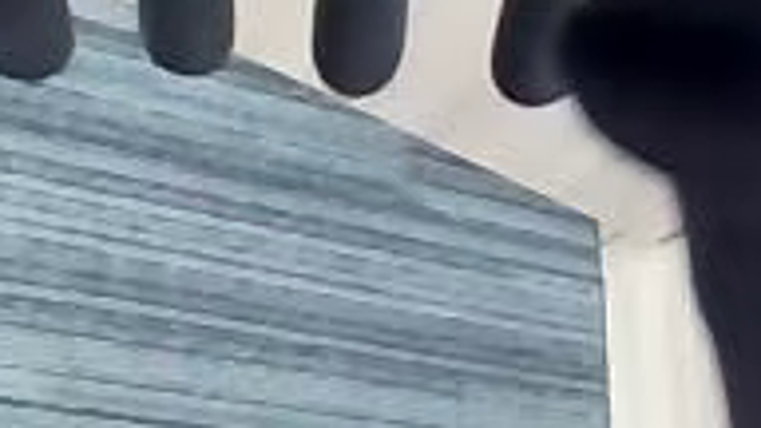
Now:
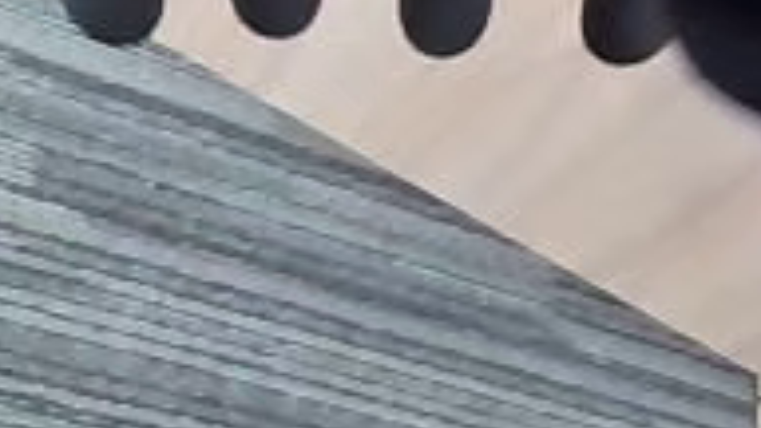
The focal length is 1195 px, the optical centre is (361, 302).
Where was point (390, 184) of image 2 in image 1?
[248, 69]
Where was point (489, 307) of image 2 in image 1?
[348, 176]
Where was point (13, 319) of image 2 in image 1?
out of view
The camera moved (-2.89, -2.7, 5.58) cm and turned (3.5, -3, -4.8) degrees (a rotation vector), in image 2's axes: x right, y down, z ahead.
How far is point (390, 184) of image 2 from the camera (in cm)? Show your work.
In image 1: (248, 69)
Lens distortion: small
Corrected for the turn = (248, 69) rotated by (-3.5, 3, 4.8) degrees = (328, 139)
Parallax in x = 328 - 390 = -62 px
Pixels from centre = 328 - 361 = -33 px
Depth = (focal length * move right - pixels from centre * move ahead) / parallax = (1195 * (-2.89) - (-33) * 5.58) / (-62) = (-3453.55 - (-184.14)) / (-62) = -3269.41 / (-62) = 52.7 cm
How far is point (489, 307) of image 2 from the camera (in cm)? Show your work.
In image 1: (348, 176)
Lens distortion: small
Corrected for the turn = (348, 176) rotated by (-3.5, 3, 4.8) degrees = (418, 251)
Parallax in x = 418 - 489 = -71 px
Pixels from centre = 418 - 361 = 57 px
Depth = (focal length * move right - pixels from centre * move ahead) / parallax = (1195 * (-2.89) - 57 * 5.58) / (-71) = (-3453.55 - 318.06) / (-71) = -3771.61 / (-71) = 53.1 cm
